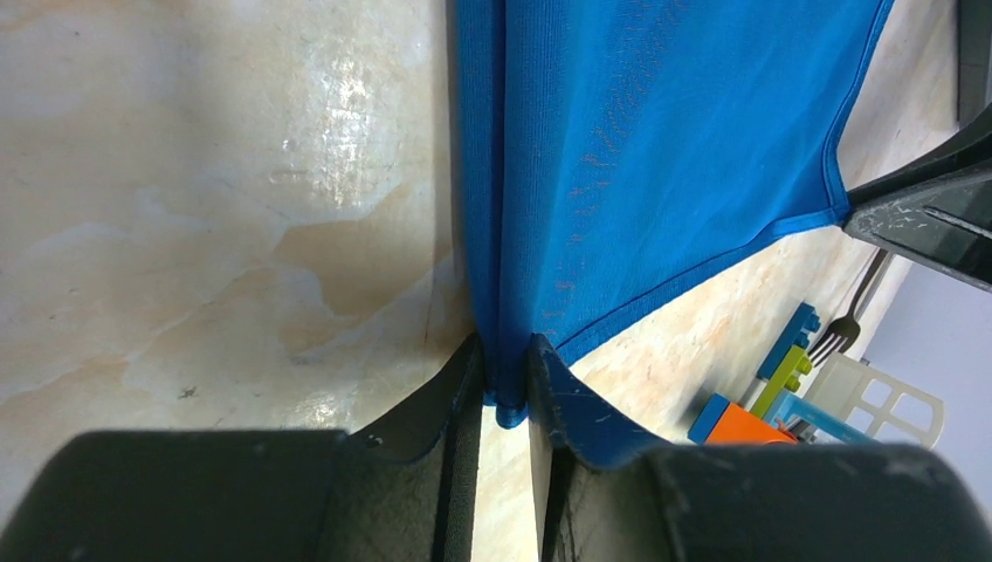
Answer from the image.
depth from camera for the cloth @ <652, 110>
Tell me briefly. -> The cloth @ <652, 110> sits about 15.6 cm away.
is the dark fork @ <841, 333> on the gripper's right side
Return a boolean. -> True
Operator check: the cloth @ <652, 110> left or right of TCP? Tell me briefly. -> Should be right.
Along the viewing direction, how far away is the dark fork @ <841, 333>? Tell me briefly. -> I'd estimate 46.2 cm.
